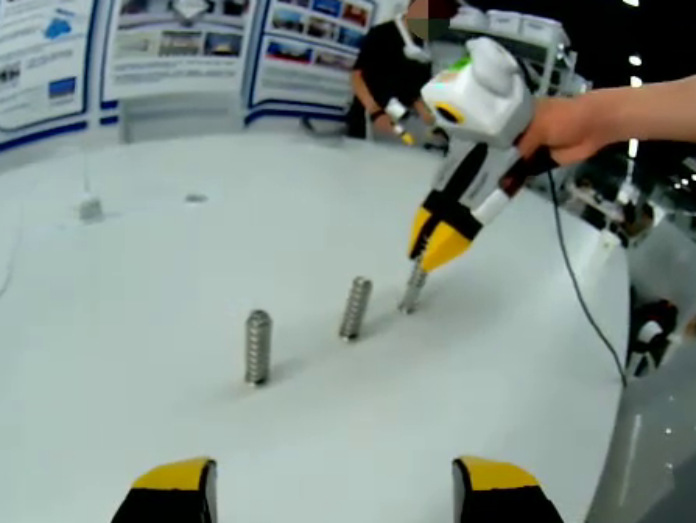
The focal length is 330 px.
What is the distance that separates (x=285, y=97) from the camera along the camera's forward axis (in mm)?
2209

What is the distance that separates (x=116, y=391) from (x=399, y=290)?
11.18 inches

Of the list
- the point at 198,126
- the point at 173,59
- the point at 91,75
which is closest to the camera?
the point at 198,126

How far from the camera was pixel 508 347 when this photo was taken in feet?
0.998

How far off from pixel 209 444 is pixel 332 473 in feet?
0.246

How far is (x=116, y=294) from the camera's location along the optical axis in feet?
0.809

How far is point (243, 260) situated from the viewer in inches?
13.33

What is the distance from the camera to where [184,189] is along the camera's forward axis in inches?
19.52

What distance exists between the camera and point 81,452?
0.122m

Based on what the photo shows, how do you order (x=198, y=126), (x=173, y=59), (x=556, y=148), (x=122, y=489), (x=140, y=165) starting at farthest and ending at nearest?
(x=173, y=59) → (x=198, y=126) → (x=140, y=165) → (x=556, y=148) → (x=122, y=489)

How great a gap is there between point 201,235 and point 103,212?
181 mm

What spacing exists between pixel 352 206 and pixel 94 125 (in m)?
1.875

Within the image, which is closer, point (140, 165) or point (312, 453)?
point (312, 453)

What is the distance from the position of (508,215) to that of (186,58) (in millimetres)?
1978

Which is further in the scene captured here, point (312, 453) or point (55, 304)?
point (55, 304)

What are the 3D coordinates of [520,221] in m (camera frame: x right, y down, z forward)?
(0.463, -0.119, 0.801)

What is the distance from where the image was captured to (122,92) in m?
1.436

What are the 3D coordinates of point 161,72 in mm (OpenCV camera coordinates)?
(-1089, -1203, 1538)

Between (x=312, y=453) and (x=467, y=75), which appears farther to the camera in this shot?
(x=467, y=75)

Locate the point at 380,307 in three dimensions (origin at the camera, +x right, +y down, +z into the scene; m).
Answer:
(0.032, 0.044, 0.317)

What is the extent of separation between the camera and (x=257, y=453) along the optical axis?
0.162 meters

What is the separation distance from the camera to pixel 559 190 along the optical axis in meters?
2.816

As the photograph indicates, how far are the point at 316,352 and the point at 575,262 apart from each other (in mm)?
698
